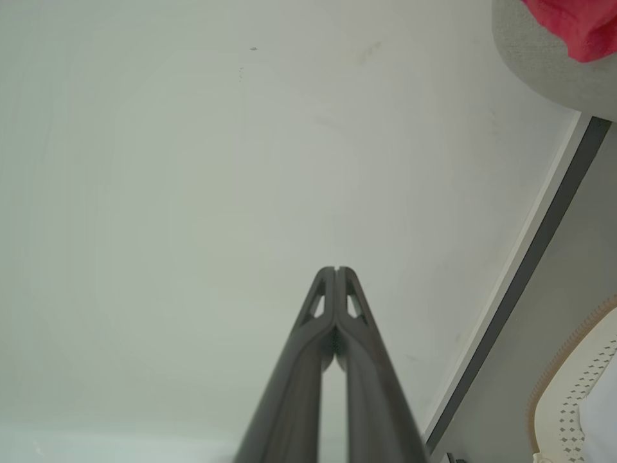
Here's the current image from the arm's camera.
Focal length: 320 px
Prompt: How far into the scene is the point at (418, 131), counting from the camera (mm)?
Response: 510 mm

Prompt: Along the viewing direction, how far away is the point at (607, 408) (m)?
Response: 0.358 m

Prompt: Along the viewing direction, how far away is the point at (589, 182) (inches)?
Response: 20.6 in

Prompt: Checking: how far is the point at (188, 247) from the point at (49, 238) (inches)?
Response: 10.3 in

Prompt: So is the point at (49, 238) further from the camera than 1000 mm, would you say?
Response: no

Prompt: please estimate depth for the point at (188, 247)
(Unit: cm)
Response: 62.1 cm

